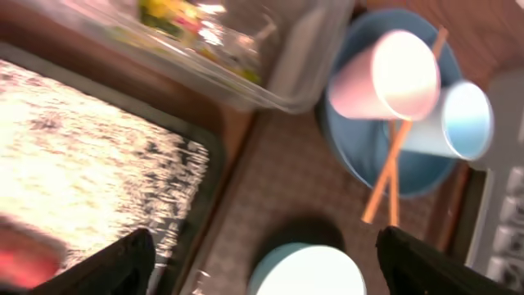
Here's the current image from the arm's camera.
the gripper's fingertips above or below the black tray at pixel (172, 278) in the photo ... above
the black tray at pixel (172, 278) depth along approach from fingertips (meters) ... 0.091
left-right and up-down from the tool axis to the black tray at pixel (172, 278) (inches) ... left by 3.2 and down by 5.4
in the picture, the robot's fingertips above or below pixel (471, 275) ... above
